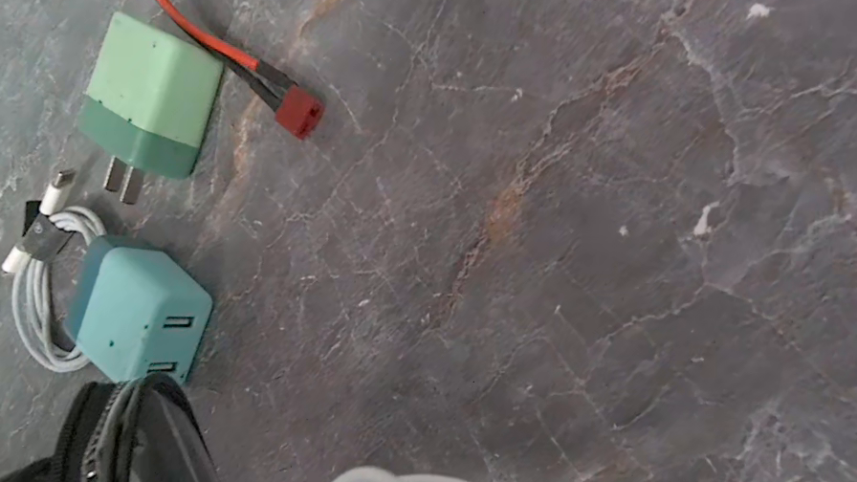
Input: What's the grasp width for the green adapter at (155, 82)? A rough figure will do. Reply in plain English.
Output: Approximately 4 cm.
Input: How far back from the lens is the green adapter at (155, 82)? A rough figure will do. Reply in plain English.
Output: That's 22 cm.
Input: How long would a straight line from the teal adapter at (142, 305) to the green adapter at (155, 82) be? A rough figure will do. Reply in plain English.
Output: Estimated: 7 cm.
